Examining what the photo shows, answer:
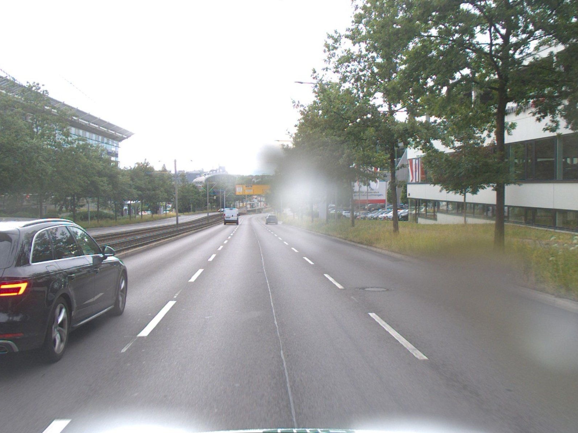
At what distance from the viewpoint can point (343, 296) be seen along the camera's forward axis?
36.2 feet

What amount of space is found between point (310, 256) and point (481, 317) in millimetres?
12698

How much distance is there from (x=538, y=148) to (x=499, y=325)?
34.4 meters

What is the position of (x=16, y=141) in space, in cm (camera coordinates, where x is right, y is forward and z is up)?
(-2338, 4966, 617)

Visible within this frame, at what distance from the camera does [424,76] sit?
16471mm

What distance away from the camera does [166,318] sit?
8.53m

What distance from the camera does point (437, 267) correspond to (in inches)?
649

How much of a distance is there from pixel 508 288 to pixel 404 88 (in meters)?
6.61

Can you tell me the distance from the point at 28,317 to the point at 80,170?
7291 cm

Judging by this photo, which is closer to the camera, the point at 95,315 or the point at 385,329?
the point at 95,315

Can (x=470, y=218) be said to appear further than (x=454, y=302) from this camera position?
Yes

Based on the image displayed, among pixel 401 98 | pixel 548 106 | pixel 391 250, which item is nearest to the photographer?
pixel 548 106

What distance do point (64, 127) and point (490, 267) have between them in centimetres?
5637

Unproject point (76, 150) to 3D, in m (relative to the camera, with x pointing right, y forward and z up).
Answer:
(-22.22, 60.66, 6.57)

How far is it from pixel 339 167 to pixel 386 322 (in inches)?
1203

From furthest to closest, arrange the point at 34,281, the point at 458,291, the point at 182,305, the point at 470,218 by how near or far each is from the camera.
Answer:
the point at 470,218, the point at 458,291, the point at 182,305, the point at 34,281

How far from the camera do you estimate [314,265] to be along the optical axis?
1727 cm

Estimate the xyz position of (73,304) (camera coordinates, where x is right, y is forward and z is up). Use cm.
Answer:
(-230, 618, -89)

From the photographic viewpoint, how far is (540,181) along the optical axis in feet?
117

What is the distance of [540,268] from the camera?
12.2 metres

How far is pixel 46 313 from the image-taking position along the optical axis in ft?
18.3

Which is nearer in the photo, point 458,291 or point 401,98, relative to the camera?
point 458,291

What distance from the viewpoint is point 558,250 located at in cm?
1140
